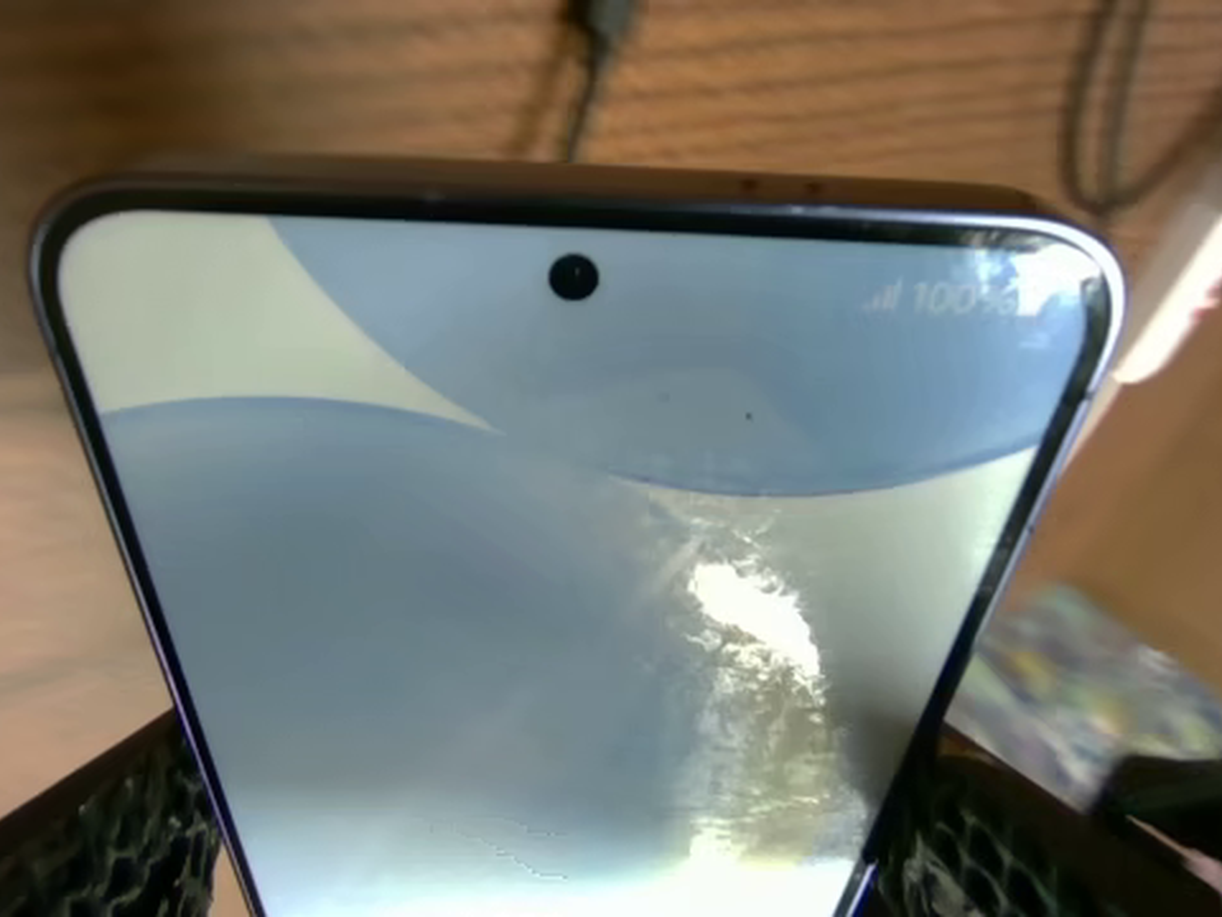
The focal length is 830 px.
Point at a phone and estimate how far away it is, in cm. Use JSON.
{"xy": [576, 444], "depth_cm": 6.5}
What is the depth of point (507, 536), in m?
0.07
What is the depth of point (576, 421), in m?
0.06
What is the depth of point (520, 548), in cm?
7.0
